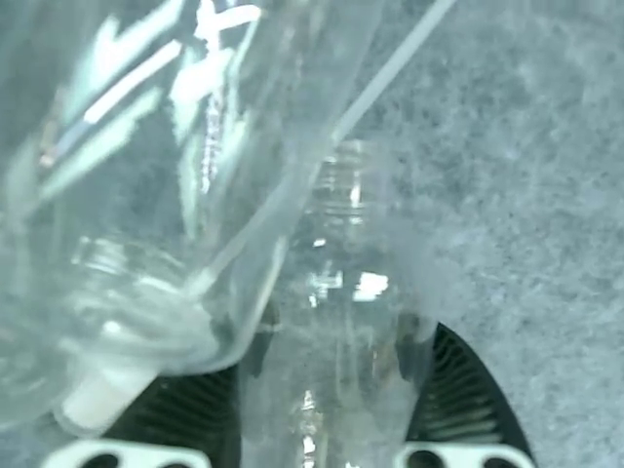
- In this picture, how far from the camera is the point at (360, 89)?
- around 10.3 centimeters
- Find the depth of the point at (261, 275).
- around 12.1 centimeters
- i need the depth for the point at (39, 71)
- around 9.9 centimeters
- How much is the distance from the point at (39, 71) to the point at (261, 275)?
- around 7.1 centimeters
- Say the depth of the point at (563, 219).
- around 11.6 centimeters
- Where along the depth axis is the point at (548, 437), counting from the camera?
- around 14.0 centimeters
